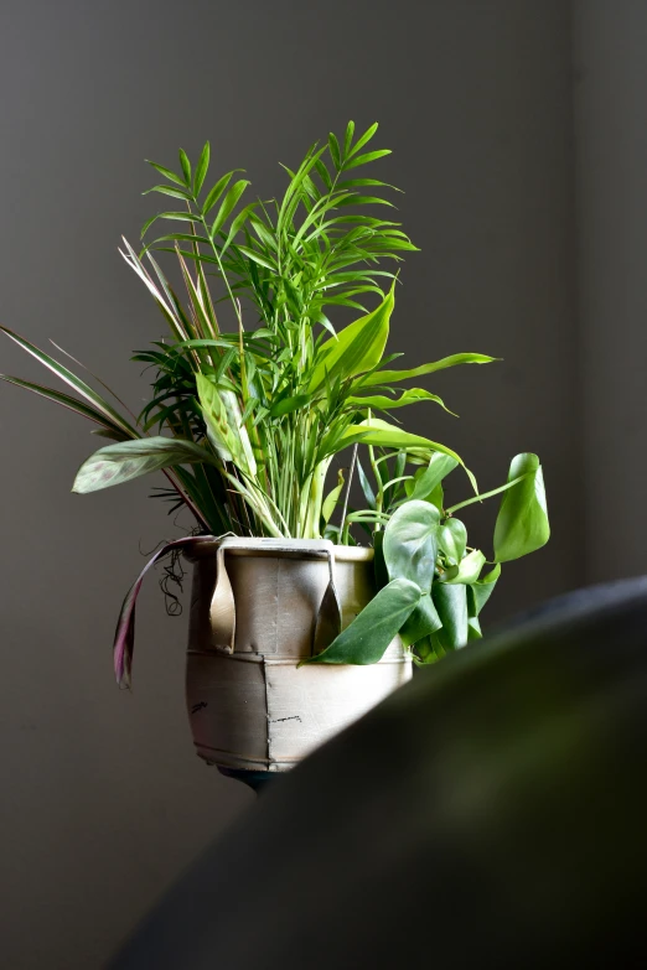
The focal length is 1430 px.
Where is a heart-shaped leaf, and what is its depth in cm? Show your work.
Pixel: (372, 627)
Endpoints: (311, 663), (418, 586)
Size in pixels = √((418 − 311)² + (663 − 586)²) = 132 px
Actual size ≈ 10.3 cm
Distance = focal length × actual size ÷ size in pixels = 1430 × 10.3 ÷ 132 = 111.6 cm
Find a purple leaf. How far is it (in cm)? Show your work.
Pixel: (129, 610)
Endpoints: (117, 681), (187, 535)
Size in pixels = √((187 − 117)² + (681 − 535)²) = 162 px
Actual size ≈ 13.3 cm
Distance = focal length × actual size ÷ size in pixels = 1430 × 13.3 ÷ 162 = 117.4 cm
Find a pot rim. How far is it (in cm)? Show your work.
Pixel: (277, 553)
Endpoints: (182, 553), (373, 553)
Size in pixels = 373 − 182 = 191 px
Actual size ≈ 15.4 cm
Distance = focal length × actual size ÷ size in pixels = 1430 × 15.4 ÷ 191 = 115.3 cm
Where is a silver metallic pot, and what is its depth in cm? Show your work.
Pixel: (270, 646)
Endpoints: (255, 769), (295, 539)
Size in pixels = √((295 − 255)² + (769 − 539)²) = 233 px
Actual size ≈ 18.4 cm
Distance = focal length × actual size ÷ size in pixels = 1430 × 18.4 ÷ 233 = 112.9 cm
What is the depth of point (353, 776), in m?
0.456
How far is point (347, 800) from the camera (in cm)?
45.5
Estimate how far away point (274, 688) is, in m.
1.117
